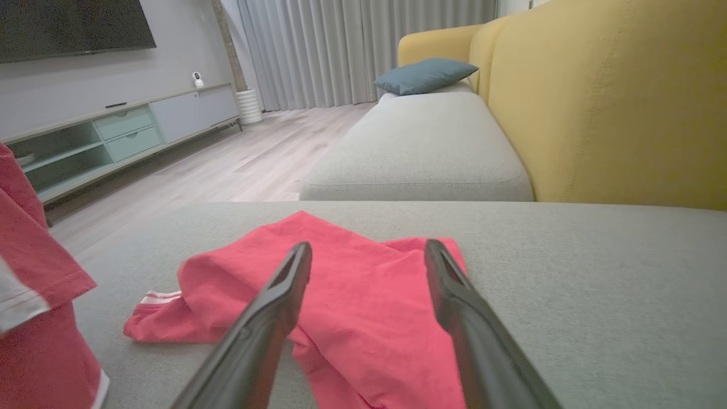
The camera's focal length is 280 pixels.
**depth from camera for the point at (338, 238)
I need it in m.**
That's 0.334 meters.

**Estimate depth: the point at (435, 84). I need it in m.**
1.548 meters, roughly.

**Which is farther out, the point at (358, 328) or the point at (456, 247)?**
The point at (456, 247) lies farther out.

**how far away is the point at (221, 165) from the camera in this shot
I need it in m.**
About 2.091 meters.

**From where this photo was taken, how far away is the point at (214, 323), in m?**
Looks like 0.236 meters.

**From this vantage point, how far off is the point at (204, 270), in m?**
Roughly 0.266 meters.

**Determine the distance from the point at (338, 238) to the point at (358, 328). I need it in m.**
They're about 0.141 meters apart.

